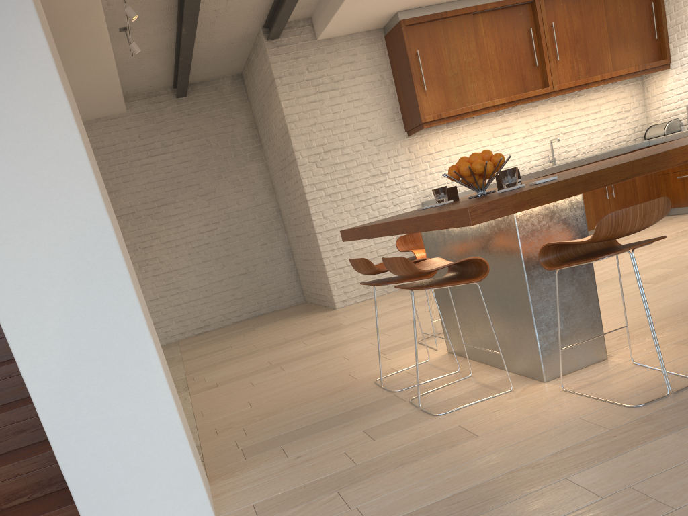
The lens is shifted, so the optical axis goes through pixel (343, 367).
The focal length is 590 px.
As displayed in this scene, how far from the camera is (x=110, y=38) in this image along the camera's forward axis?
5306 mm

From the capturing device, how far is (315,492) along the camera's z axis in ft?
7.67

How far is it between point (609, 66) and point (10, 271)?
7.16 m

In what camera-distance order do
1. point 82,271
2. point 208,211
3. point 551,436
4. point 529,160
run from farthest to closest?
point 208,211
point 529,160
point 551,436
point 82,271

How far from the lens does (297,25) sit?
20.1 ft

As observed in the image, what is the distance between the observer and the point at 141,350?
2112 mm

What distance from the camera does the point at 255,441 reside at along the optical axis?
312cm

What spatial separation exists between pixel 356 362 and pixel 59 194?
2.51m

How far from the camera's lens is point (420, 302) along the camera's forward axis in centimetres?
584

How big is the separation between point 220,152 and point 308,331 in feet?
10.5

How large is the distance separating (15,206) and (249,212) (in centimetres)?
608

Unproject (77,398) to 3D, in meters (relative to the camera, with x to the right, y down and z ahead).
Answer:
(-0.94, 0.11, 2.08)

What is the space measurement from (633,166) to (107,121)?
6.62 meters

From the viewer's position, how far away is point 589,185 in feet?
7.68

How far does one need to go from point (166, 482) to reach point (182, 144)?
629cm

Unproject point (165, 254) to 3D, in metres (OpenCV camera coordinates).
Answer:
(-2.31, -1.46, 7.58)

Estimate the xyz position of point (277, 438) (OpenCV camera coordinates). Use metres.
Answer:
(-0.35, 0.37, 3.07)

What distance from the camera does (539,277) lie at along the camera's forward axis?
8.95ft

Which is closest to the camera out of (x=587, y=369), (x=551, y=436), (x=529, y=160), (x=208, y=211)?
(x=551, y=436)

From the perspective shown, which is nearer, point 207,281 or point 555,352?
point 555,352

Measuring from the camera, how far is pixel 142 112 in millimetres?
7236

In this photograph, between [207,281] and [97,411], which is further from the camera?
[207,281]

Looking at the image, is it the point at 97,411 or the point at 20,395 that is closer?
the point at 97,411
